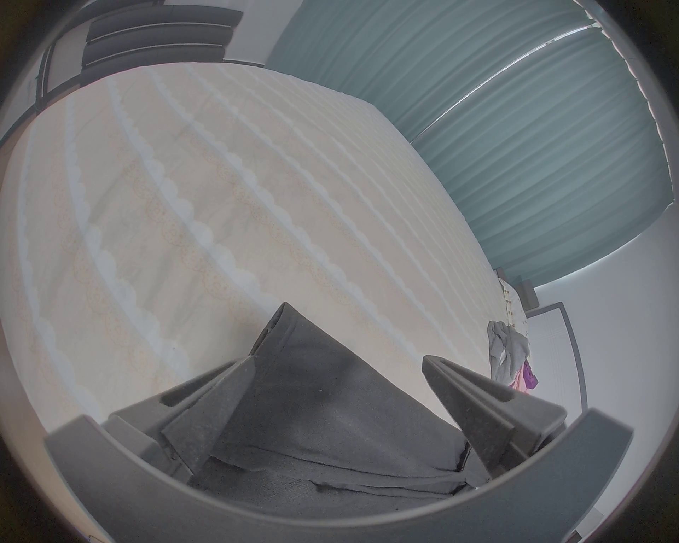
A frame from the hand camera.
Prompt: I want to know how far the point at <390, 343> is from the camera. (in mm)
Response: 212 mm.

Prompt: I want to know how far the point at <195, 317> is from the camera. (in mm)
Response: 108 mm.

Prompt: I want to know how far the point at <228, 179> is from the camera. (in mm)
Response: 159 mm.

